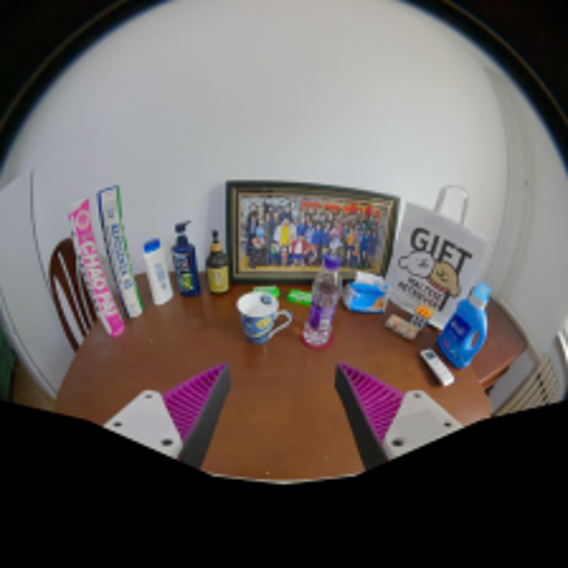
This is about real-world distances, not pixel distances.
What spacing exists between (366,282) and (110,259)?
29.26 inches

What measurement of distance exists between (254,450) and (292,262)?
0.59 metres

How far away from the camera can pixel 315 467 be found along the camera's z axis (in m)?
0.28

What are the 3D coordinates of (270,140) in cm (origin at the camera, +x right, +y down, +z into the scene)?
(-5.0, -46.2, 61.3)

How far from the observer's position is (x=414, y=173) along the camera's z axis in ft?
2.32

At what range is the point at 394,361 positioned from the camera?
49.9 centimetres

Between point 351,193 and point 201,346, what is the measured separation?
0.64 metres

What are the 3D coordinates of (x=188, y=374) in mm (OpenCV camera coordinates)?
(-216, 204, 432)

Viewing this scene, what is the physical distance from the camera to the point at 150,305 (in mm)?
615

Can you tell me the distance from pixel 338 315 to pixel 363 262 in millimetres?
259

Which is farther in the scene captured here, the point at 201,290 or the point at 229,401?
the point at 201,290

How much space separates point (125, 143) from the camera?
1.659 feet

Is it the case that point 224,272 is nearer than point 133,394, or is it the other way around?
point 133,394

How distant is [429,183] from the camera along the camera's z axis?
730 mm

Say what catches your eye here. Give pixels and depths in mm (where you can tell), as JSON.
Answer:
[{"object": "clear water bottle", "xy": [323, 308]}, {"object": "cup", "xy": [264, 318], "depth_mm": 468}]

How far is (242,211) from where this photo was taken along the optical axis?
2.212ft

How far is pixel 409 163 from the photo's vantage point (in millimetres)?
684
